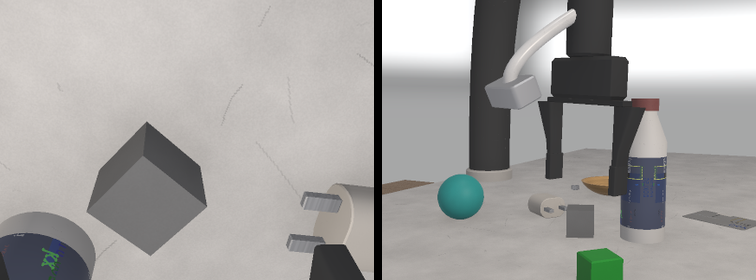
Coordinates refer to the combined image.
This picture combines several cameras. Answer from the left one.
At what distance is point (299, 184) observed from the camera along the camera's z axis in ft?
0.561

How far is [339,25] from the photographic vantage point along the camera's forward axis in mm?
143

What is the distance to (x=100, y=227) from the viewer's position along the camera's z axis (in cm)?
17.5

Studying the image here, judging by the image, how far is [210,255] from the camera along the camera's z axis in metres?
0.185

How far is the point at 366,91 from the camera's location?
0.154 metres

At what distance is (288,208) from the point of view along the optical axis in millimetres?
176
